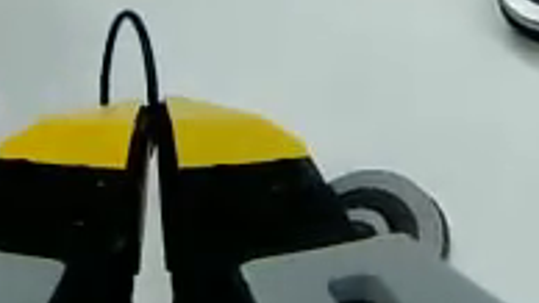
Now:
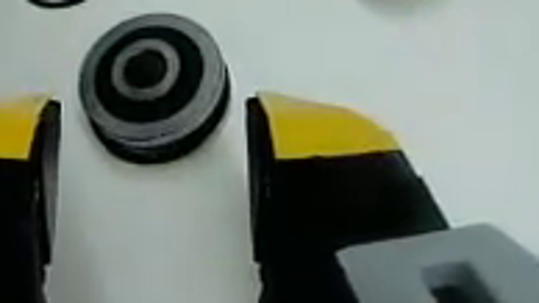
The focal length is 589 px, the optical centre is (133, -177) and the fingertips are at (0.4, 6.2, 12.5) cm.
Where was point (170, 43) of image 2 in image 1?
[376, 209]
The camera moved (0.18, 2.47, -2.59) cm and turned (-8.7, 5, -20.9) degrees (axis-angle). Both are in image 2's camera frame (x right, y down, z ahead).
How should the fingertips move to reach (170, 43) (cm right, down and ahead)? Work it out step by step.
Same point in image 1: (376, 209)
Lens distortion: too large to triangulate
Depth: about 15.6 cm
Right of the camera: about 1.1 cm
Down from the camera: about 6.1 cm
Offset = (right, down, depth) - fingertips = (1.1, 6.1, 15.6) - (0.4, 6.2, 12.5) = (0.7, -0.1, 3.1) cm
Between the fingers? no
